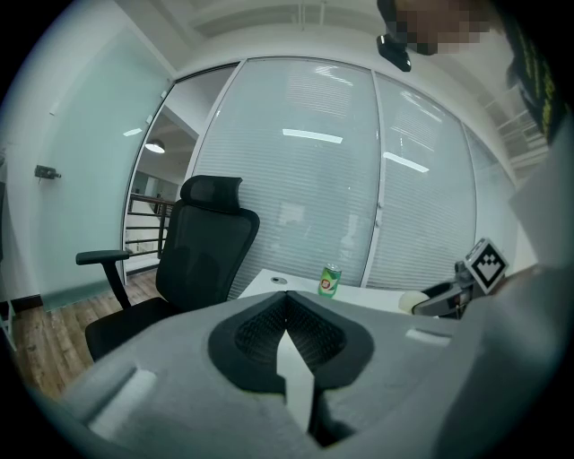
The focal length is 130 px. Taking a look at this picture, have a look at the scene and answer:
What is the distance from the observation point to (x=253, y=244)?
2.266 feet

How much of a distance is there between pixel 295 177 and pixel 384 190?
47.9 centimetres

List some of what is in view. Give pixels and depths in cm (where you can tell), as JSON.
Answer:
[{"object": "bun", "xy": [413, 304]}, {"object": "green can", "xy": [331, 281], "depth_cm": 43.2}]

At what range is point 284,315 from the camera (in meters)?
0.098

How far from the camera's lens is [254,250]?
689mm

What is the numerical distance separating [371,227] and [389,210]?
144 mm

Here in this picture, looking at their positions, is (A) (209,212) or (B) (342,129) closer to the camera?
(A) (209,212)

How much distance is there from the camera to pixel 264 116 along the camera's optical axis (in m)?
0.683

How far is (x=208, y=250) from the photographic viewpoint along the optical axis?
0.541m

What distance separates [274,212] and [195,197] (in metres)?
0.406

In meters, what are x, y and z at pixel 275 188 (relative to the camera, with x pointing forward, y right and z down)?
(0.679, -0.057, -0.203)

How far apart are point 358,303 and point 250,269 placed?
52.9cm

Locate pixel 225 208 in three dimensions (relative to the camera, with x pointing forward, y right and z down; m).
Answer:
(0.561, -0.269, -0.087)

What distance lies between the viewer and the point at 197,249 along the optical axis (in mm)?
545

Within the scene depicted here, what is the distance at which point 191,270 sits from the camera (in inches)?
20.77

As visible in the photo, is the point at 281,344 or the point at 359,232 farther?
the point at 359,232

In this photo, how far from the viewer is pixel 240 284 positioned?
0.695m

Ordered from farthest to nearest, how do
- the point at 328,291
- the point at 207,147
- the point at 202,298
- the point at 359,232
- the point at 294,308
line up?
the point at 207,147 > the point at 359,232 > the point at 202,298 > the point at 328,291 > the point at 294,308
